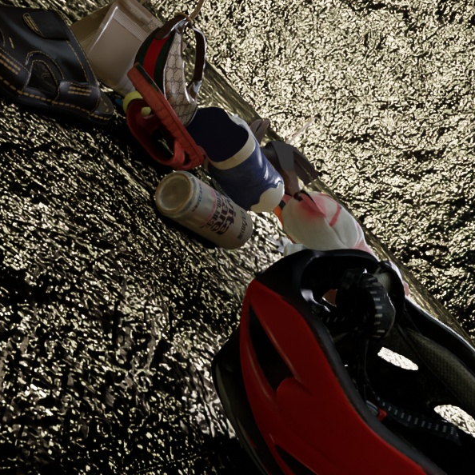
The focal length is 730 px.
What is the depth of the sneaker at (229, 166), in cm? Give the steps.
Edge pixels: (201, 107), (269, 212)
Actual span parallel to the image plane: about 18.4 cm
Span in the image = sqrt((269 - 201)^2 + (212 - 107)^2) = 125 px
Distance = focal length * actual span / span in the image = 730 * 18.4 / 125 = 107.5 cm
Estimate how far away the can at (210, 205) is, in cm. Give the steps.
Edge pixels: (158, 183), (251, 236)
Actual span parallel to the image plane: about 12.2 cm
Span in the image = sqrt((251 - 158)^2 + (236 - 183)^2) = 107 px
Distance = focal length * actual span / span in the image = 730 * 12.2 / 107 = 83.2 cm
